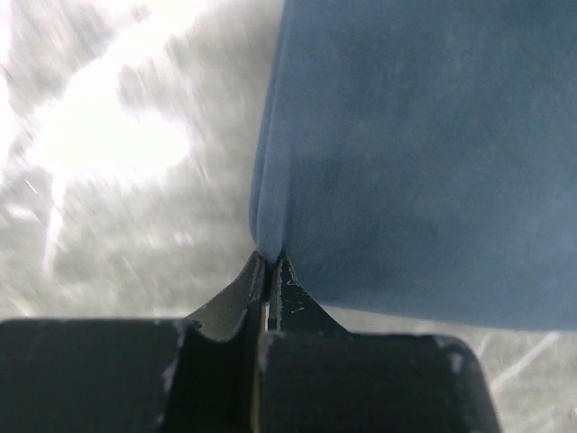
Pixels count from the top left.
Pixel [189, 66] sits 11 cm from the camera.
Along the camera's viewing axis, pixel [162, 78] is 11 cm out.
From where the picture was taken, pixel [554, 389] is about 23 cm away.
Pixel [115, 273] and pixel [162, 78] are 8 cm apart.
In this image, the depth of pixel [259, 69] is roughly 12 cm.
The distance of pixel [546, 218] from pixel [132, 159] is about 18 cm.
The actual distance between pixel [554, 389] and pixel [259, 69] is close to 27 cm.
